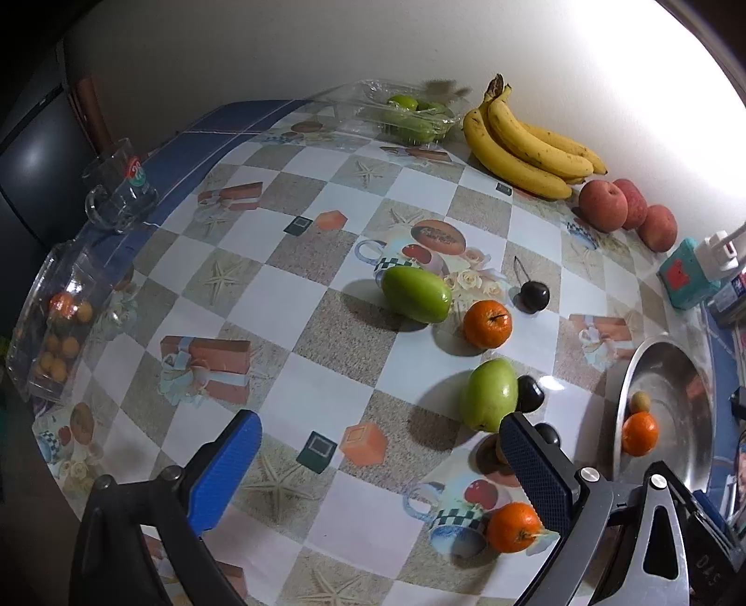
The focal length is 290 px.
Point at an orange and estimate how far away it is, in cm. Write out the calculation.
Location: (488, 322)
Opposite edges: (487, 299), (487, 348)
Apparent size = 348 - 299 = 49 px
Physical size ~ 3.5 cm
Distance from the camera = focal length * physical size / apparent size = 290 * 3.5 / 49 = 20.7 cm
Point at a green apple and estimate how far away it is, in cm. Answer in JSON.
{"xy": [490, 392], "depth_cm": 16.2}
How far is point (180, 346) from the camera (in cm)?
20.2
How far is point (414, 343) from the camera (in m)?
0.213
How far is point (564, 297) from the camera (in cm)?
23.6
